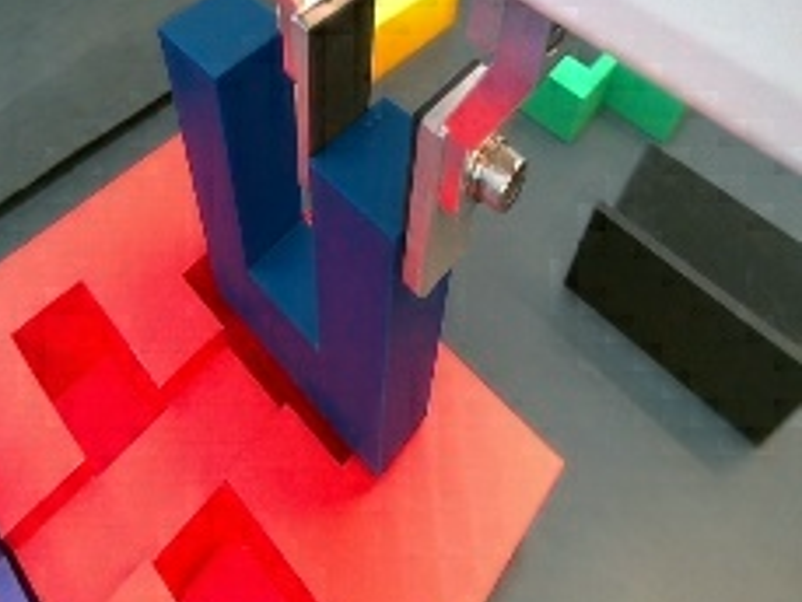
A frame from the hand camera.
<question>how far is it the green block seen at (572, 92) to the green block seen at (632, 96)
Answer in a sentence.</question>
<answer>The green block seen at (572, 92) and the green block seen at (632, 96) are 6.2cm apart.</answer>
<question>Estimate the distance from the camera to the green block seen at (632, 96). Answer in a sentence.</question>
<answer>The estimated depth of the green block seen at (632, 96) from the camera is 40.3cm.</answer>
